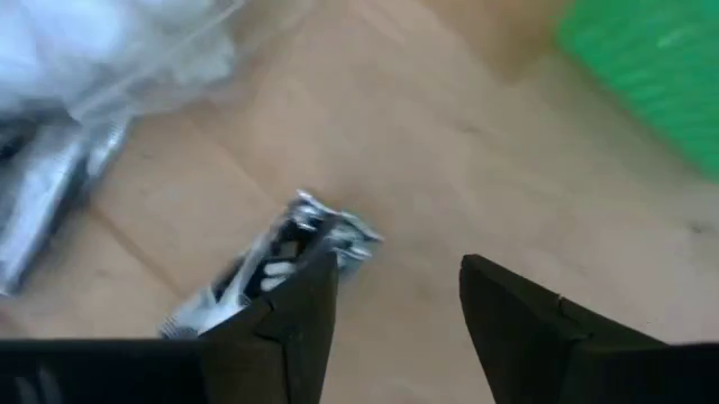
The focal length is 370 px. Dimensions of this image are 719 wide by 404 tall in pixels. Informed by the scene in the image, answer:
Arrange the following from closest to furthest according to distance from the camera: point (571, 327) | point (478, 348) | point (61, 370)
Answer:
point (61, 370) < point (571, 327) < point (478, 348)

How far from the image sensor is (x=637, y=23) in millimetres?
106

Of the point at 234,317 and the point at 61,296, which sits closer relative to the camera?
the point at 234,317

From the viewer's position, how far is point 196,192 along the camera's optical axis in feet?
0.438

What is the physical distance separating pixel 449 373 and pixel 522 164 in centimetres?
8.3

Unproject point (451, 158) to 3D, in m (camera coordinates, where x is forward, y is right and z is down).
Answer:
(0.137, 0.034, -0.017)

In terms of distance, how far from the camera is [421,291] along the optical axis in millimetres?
135

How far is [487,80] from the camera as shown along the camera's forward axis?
0.456 feet

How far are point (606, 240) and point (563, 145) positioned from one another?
40 mm

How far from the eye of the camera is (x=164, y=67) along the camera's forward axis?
0.134 m

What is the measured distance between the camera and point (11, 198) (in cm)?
12.5

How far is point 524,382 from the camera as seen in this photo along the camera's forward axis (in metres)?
0.071

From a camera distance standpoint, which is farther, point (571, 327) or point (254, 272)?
point (254, 272)

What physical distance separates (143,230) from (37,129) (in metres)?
0.052

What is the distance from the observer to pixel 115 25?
0.413 feet

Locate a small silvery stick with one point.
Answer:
[281,257]

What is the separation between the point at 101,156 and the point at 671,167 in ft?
0.711

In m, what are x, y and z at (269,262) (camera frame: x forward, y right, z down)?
(0.124, -0.032, 0.020)
